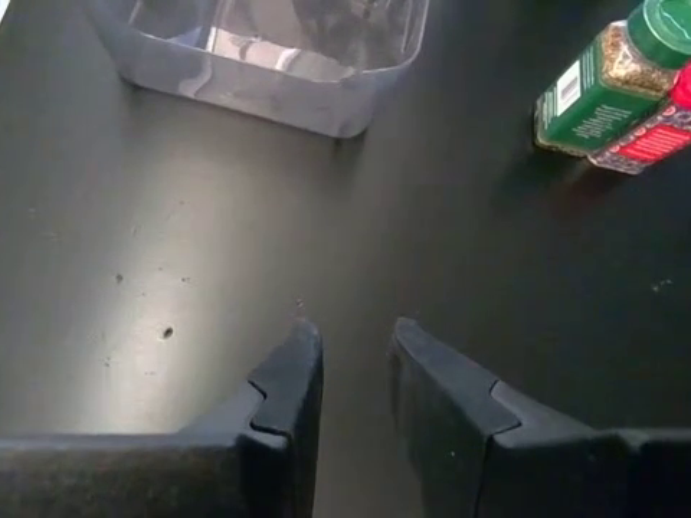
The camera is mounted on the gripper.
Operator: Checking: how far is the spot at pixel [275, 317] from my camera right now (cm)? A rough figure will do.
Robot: 30 cm or so.
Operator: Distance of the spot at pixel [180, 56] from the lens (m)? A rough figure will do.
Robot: Roughly 0.28 m from the viewpoint.
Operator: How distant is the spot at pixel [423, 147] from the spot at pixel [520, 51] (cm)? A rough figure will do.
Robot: Somewhere around 13 cm.
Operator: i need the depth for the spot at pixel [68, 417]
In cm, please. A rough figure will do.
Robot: About 26 cm.
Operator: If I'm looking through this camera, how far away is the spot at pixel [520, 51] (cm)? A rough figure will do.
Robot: Around 40 cm.
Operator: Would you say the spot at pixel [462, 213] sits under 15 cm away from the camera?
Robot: no
